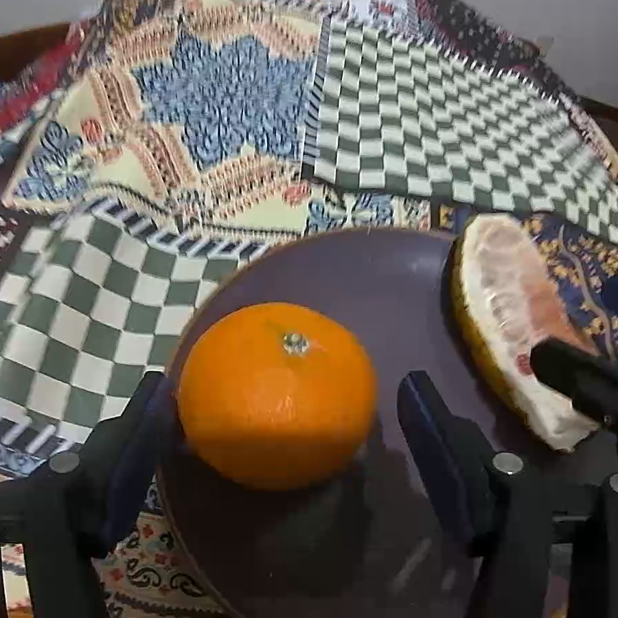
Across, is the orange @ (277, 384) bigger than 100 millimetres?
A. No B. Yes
A
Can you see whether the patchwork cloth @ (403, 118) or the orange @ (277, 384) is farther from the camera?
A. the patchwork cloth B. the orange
A
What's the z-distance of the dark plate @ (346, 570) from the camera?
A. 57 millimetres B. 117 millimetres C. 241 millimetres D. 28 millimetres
B
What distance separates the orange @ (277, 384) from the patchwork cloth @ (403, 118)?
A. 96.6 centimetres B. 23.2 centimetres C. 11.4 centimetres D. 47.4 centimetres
B
